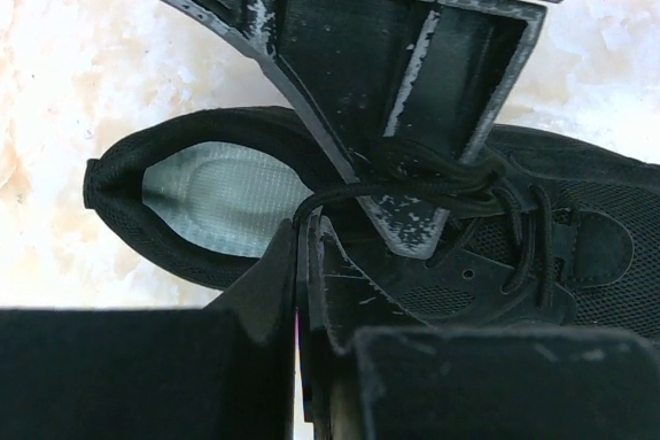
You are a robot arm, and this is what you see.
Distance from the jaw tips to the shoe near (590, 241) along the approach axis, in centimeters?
roughly 1.4 centimeters
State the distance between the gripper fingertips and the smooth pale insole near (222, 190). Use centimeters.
roughly 10.1 centimeters
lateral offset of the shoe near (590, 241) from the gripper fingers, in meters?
0.104 meters to the right
